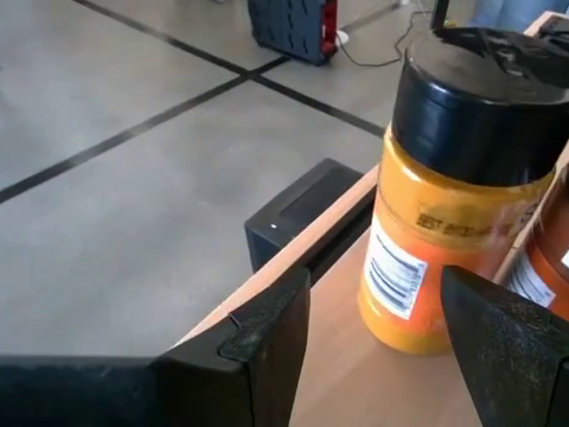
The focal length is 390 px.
side shift to align with the orange jar seen at x=493, y=90: 24 mm right.
camera depth of the orange jar seen at x=493, y=90: 83 mm.
